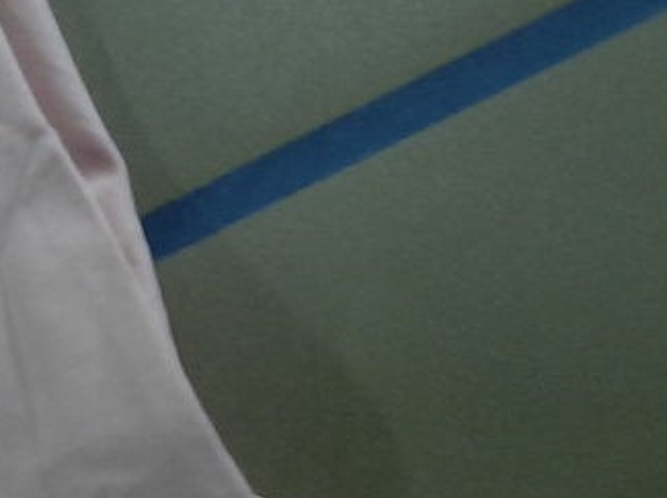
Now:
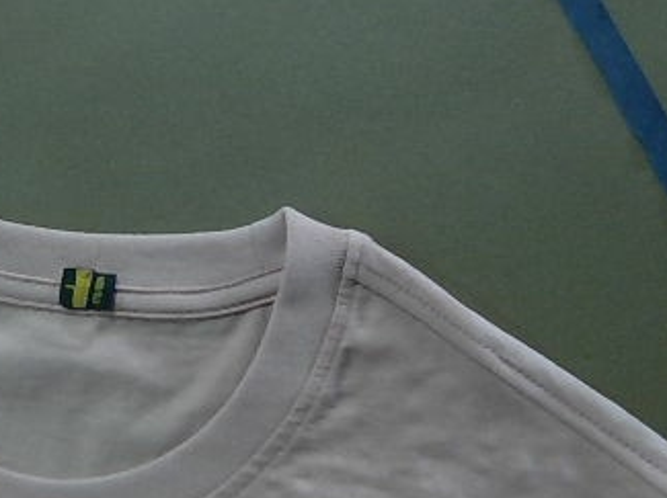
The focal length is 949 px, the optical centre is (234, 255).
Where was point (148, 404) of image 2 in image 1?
out of view
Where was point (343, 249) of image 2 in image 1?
out of view
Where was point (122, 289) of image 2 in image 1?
out of view
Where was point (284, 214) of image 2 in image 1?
out of view
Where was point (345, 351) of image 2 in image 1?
out of view
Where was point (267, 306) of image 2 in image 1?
out of view
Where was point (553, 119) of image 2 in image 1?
out of view
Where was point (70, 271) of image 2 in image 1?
out of view
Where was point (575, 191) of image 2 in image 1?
out of view
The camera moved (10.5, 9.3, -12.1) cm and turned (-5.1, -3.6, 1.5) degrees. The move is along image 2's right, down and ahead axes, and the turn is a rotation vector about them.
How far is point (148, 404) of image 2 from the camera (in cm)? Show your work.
Same point in image 1: out of view, so can't triangulate
Depth ≈ 27.9 cm
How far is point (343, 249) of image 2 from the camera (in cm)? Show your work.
Same point in image 1: out of view, so can't triangulate
Depth ≈ 27.1 cm
